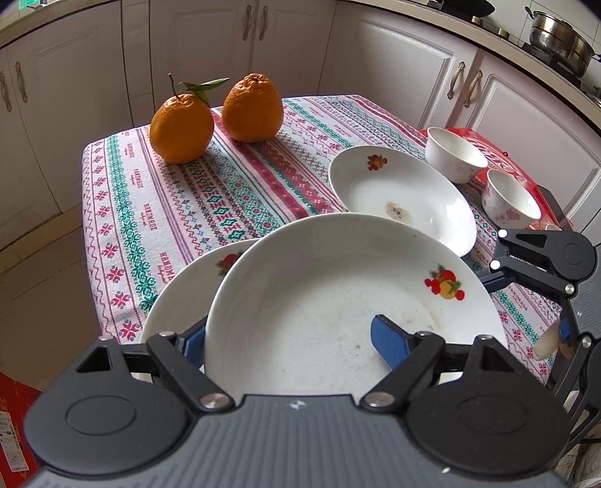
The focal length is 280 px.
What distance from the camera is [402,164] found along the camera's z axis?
0.340 m

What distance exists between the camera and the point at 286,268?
0.524 feet

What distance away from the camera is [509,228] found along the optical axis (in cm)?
31.4

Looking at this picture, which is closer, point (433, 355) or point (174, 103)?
point (433, 355)

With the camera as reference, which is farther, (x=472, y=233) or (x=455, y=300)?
(x=472, y=233)

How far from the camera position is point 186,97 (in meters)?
0.258

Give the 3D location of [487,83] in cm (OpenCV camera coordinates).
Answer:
(58.7, -52.2, 59.2)

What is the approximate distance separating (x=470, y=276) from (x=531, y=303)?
0.687 ft

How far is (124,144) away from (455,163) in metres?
0.466

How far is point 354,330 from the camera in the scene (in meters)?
0.160

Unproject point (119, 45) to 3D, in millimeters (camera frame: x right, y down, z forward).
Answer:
(-526, -613, 526)

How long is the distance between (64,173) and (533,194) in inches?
55.05

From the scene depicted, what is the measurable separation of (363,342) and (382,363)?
17 mm

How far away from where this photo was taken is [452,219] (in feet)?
0.981

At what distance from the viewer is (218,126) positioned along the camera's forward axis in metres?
0.368

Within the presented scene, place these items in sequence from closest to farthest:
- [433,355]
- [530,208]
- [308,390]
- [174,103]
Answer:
[433,355] < [308,390] < [174,103] < [530,208]

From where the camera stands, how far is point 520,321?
0.238 meters

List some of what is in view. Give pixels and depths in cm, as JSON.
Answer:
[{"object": "white plate", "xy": [338, 300], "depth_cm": 16.8}, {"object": "counter", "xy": [124, 210], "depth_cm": 24.2}]
